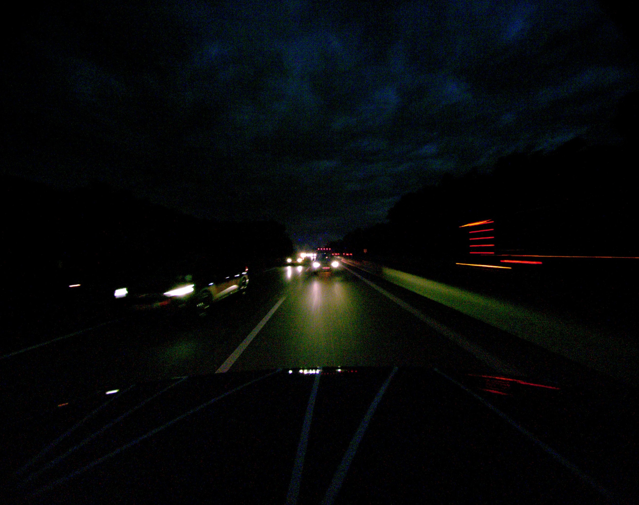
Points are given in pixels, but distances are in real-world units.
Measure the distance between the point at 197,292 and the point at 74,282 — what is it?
7838mm

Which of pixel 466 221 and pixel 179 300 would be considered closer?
pixel 179 300

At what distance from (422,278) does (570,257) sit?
34.0 feet

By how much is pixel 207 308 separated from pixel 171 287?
3.25ft

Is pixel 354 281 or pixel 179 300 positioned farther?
pixel 354 281

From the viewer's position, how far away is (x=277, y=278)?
1485 cm

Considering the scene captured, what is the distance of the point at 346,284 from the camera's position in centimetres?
1129

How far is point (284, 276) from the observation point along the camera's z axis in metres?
16.3

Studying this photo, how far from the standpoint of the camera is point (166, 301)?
487 centimetres

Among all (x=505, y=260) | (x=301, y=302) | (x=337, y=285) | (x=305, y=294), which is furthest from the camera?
(x=505, y=260)

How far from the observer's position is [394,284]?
1017 cm

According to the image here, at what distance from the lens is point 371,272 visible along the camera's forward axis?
15.5 metres

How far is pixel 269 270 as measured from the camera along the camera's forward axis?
2169 centimetres

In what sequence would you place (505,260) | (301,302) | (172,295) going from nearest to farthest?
(172,295) < (301,302) < (505,260)

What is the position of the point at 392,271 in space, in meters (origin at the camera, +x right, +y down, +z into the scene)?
(3.57, 0.83, 11.21)

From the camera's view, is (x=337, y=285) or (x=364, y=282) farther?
(x=364, y=282)

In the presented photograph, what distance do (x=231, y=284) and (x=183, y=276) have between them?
1.53 meters

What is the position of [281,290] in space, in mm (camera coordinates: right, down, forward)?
(-1746, 1597, 9986)

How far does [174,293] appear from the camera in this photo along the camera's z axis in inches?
197

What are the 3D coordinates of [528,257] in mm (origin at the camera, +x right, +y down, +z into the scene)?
(13164, 153, 14185)

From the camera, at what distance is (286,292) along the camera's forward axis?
9.60m

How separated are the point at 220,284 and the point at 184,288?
1.32 metres

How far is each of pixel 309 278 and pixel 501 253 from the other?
46.4 feet
